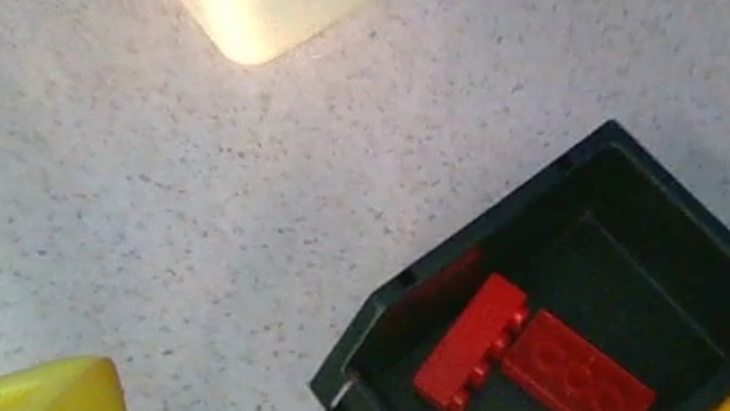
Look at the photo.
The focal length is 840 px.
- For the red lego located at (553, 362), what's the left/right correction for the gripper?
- Right 0.052 m
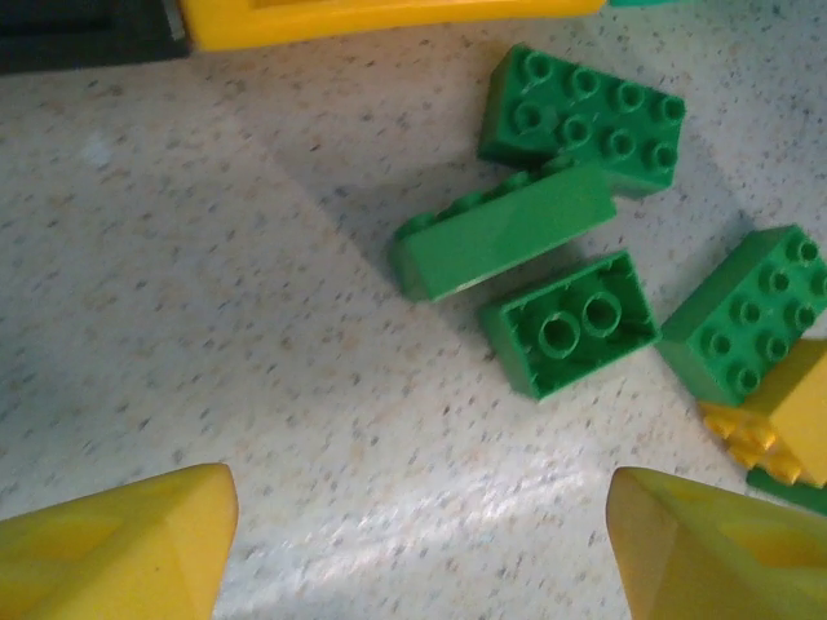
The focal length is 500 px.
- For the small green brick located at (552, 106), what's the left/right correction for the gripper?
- Right 0.041 m
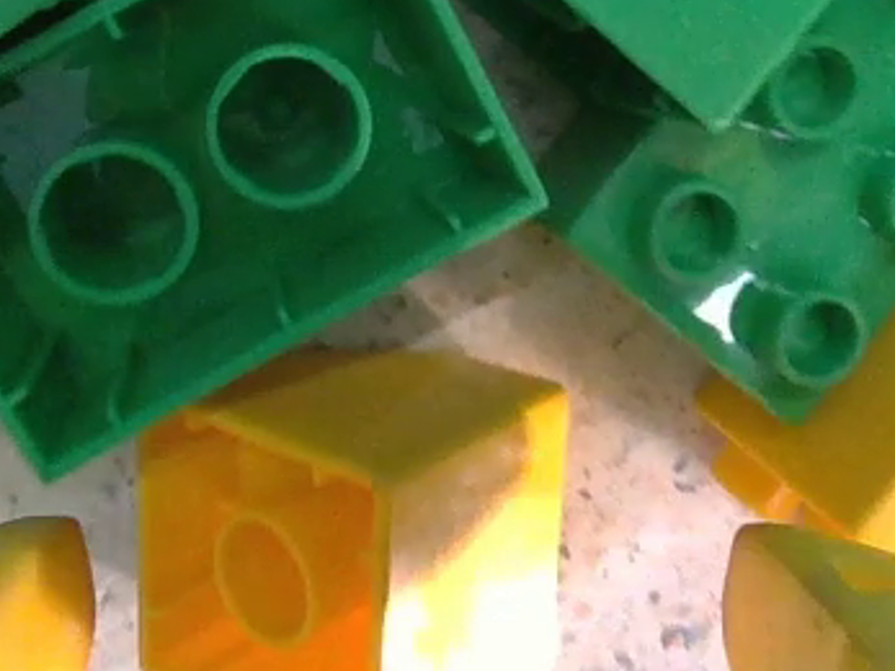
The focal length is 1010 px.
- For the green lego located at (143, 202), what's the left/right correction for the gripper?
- Left 0.024 m
